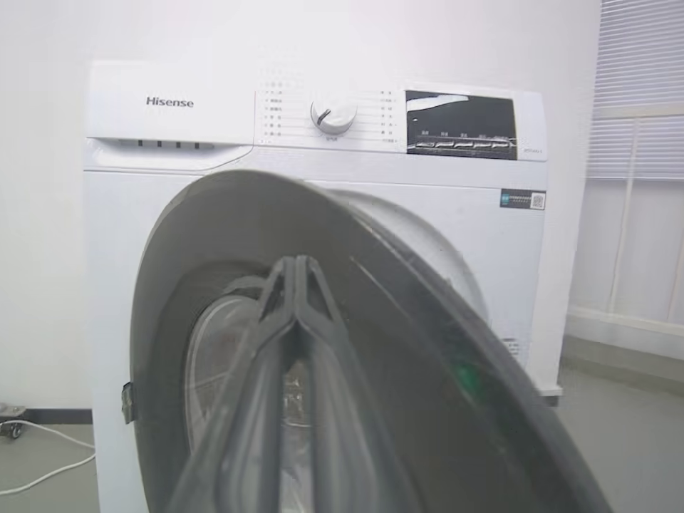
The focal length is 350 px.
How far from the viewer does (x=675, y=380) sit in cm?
149.3

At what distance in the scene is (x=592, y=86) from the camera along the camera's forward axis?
118.1 centimetres

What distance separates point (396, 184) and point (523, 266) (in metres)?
0.217

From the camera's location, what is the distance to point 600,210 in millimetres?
1781

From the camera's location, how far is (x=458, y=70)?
1.076 metres

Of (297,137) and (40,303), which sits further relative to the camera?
(40,303)

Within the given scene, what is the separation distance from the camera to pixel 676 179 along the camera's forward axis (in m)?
1.620

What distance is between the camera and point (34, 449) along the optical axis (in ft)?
2.834

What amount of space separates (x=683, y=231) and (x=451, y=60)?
138.5 cm

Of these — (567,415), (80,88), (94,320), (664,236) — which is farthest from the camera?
(664,236)

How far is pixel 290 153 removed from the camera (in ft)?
1.403

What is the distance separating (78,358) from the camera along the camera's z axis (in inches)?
37.41

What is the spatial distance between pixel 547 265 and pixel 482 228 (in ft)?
2.958

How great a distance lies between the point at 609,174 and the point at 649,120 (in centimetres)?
26.9

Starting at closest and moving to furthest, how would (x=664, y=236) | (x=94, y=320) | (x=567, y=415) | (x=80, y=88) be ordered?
(x=94, y=320) → (x=80, y=88) → (x=567, y=415) → (x=664, y=236)

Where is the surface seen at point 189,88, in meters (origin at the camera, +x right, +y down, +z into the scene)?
(-0.187, -0.206, 0.399)

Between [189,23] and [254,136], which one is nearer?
[254,136]

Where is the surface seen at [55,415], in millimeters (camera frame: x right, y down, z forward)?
(-882, 498, 968)

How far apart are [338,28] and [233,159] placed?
30.60 inches

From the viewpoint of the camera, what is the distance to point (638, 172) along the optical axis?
168.4 cm

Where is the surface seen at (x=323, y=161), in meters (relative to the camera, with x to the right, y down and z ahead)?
(-0.025, -0.120, 0.437)

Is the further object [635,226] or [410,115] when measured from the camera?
[635,226]

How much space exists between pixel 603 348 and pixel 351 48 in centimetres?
177.3
